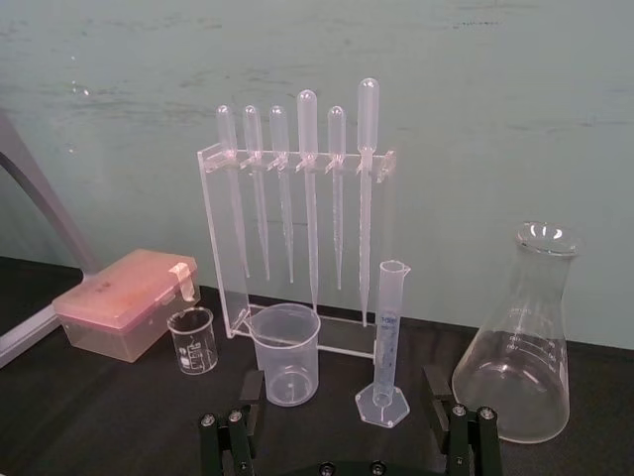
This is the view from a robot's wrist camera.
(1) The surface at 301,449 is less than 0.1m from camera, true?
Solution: no
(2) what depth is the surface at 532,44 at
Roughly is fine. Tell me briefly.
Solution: The surface at 532,44 is at a depth of 48cm.
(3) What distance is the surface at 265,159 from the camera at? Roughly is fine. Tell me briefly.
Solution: The z-distance from the camera to the surface at 265,159 is 32cm.
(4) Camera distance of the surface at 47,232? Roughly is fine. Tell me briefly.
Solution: The surface at 47,232 lies at roughly 91cm from the camera.
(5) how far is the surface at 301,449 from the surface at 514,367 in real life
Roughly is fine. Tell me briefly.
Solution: The surface at 301,449 lies at a distance from the surface at 514,367 of about 17cm.
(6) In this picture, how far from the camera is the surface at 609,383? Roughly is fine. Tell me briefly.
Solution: Looking through the camera, the surface at 609,383 is about 33cm away.
